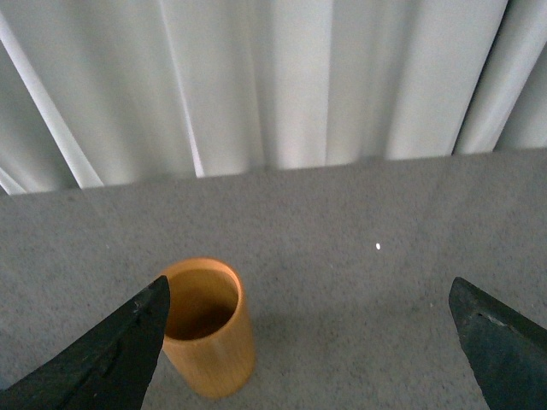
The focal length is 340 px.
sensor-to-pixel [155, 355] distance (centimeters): 9.2
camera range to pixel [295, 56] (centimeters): 45.4
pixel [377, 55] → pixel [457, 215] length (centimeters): 25.9
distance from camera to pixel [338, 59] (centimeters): 45.6
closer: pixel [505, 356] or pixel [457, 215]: pixel [505, 356]
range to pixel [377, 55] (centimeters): 47.4
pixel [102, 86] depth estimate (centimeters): 47.1
